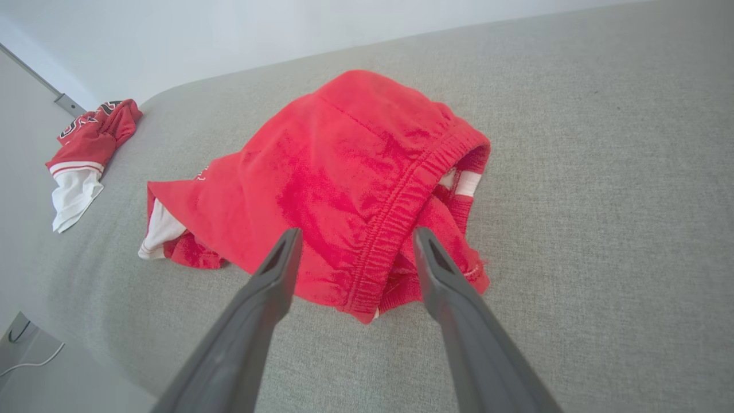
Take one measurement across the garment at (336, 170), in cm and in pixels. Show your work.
Actual size ≈ 13.4 cm
Opposite edges: (300, 296), (365, 71)
Size in the image = sqrt((365 - 300)^2 + (296 - 71)^2) = 234 px
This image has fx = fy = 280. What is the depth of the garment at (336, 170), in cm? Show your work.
Depth = focal length * actual size / size in the image = 280 * 13.4 / 234 = 16.0 cm
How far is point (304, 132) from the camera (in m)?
0.167
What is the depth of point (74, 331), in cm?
27.8
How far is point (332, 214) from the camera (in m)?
0.151
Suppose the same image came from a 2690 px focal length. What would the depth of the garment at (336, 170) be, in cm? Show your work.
Depth = focal length * actual size / size in the image = 2690 * 13.4 / 234 = 154.0 cm
